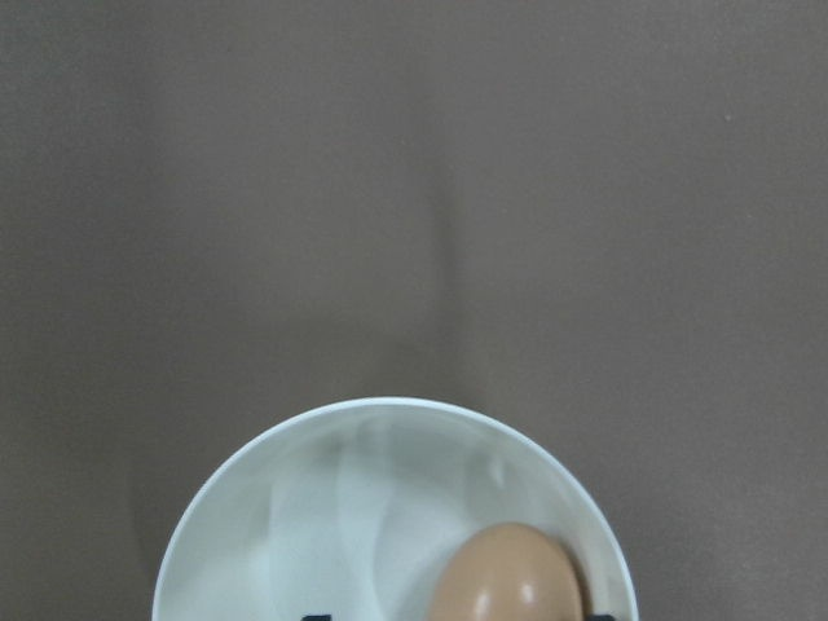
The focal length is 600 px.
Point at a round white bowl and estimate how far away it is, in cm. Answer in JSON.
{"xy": [338, 516], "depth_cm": 19.0}
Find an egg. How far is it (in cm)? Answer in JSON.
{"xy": [510, 575], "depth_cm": 16.3}
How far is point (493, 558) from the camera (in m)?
0.166
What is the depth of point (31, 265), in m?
0.198
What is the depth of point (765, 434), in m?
0.190
